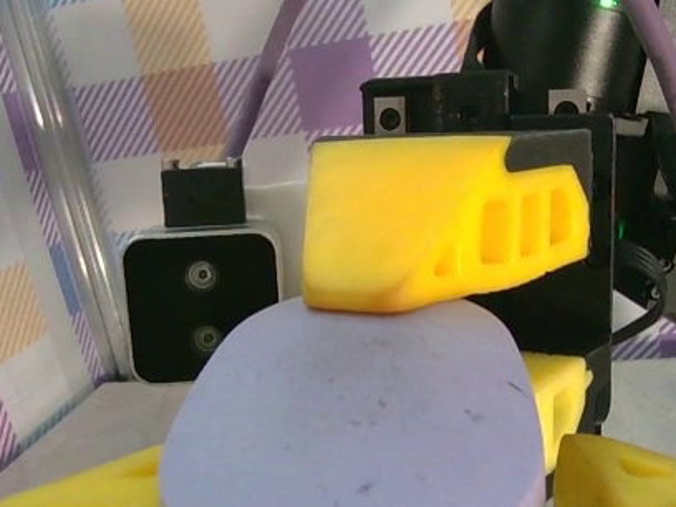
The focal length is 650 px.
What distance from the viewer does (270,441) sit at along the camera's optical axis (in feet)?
0.210

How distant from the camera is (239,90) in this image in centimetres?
71.4

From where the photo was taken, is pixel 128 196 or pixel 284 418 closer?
pixel 284 418

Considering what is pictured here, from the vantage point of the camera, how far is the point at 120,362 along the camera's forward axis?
2.762 feet

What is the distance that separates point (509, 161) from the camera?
10.3 cm

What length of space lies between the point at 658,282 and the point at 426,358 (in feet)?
0.475

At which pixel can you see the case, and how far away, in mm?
[348, 458], 62 mm

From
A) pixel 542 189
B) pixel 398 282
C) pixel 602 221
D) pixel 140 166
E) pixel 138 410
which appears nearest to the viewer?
pixel 398 282

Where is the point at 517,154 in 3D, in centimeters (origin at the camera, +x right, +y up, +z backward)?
(2.9, 1.6, -10.4)

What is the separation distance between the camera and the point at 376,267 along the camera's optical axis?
8.9 cm

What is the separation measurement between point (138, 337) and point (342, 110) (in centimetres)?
54.5

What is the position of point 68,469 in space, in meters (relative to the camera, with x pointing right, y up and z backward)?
(-0.248, -0.199, -0.627)

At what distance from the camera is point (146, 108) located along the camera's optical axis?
2.459ft

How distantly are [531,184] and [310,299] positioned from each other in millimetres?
45

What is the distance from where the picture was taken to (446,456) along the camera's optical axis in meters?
0.061

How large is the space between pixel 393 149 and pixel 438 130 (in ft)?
0.194

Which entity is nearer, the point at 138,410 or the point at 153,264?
the point at 153,264

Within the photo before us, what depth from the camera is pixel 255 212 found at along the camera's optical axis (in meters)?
0.194
